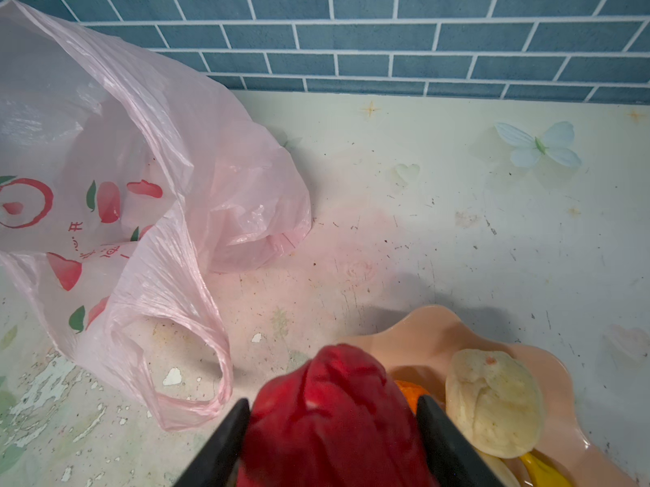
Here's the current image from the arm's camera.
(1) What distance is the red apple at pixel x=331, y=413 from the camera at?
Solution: Approximately 7.0 cm.
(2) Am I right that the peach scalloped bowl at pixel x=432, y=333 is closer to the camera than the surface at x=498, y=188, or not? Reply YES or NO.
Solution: YES.
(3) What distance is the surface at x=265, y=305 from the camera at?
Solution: Approximately 33.5 cm.
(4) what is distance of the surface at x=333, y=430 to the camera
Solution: Approximately 6.8 cm.
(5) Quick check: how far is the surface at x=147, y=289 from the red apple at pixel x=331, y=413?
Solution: Approximately 20.7 cm.
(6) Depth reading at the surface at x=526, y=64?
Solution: Approximately 42.1 cm.
